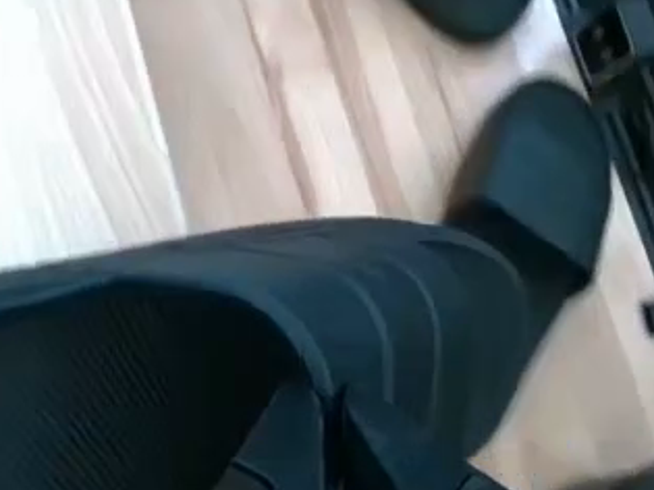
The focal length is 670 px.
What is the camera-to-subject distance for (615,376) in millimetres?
468

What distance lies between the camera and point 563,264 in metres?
0.422

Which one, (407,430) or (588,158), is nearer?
(407,430)

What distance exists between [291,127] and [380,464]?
1.297 feet

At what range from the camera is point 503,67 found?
19.91 inches

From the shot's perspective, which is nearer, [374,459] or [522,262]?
[374,459]

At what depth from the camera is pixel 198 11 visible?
0.461 metres

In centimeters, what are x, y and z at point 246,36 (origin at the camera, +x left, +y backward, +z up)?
(5.6, -46.5, 14.2)

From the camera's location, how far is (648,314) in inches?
19.10

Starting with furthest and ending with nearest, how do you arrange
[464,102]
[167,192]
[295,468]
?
[464,102], [167,192], [295,468]

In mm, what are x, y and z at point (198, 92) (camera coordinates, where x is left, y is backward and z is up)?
(86, -447, 101)

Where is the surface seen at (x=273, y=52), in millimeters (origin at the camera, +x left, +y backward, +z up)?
(38, -466, 130)

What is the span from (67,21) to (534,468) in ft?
1.234

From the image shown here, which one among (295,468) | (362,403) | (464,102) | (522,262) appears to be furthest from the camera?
(464,102)

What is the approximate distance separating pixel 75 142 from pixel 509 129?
0.904ft

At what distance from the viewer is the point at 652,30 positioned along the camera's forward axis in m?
0.478

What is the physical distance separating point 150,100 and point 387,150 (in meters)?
0.217

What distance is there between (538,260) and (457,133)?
113 millimetres

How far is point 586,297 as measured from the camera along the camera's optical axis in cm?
47.7

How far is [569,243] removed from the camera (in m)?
0.416

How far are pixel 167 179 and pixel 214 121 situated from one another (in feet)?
0.581

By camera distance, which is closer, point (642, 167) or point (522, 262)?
point (522, 262)

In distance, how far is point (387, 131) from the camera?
47.2 cm
